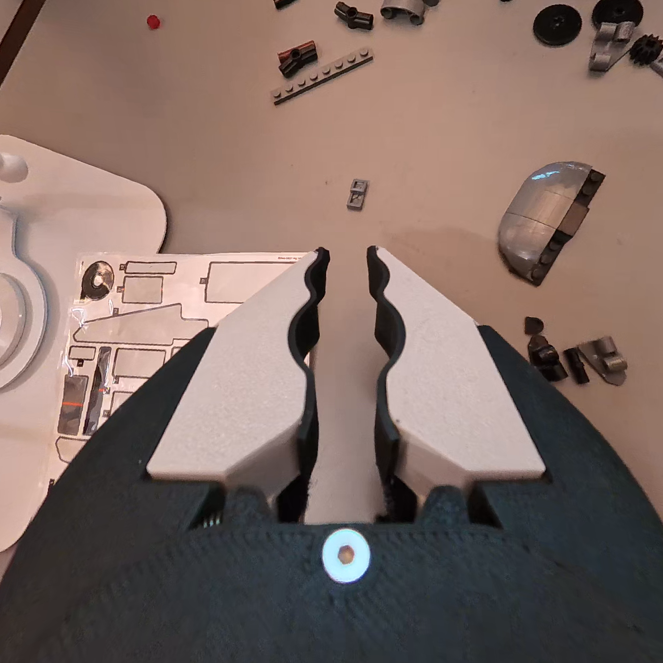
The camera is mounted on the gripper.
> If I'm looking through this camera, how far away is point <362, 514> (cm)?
The estimated depth of point <362, 514> from the camera is 19.5 centimeters.
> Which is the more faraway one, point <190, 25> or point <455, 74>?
Between point <455, 74> and point <190, 25>, the one that lies farther from the camera is point <190, 25>.
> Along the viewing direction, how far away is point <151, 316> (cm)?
The camera depth at point <151, 316> is 22.2 centimeters.
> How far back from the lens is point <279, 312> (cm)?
The distance between the lens and point <279, 312> is 10.0 centimeters.
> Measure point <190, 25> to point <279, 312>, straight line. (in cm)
The distance from point <190, 25> to point <279, 312> is 25.2 centimeters.
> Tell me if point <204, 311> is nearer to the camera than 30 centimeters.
Yep
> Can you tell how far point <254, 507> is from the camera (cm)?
The camera sees point <254, 507> at a depth of 6.1 centimeters.
